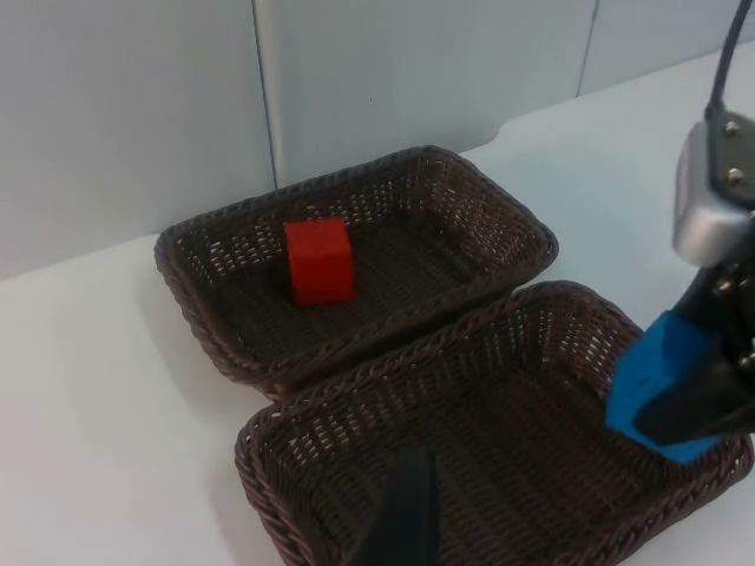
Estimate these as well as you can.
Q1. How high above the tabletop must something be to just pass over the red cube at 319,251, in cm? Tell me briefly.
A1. It reaches 7.0 cm.

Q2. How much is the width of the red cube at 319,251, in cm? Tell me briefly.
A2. I'd estimate 4.8 cm.

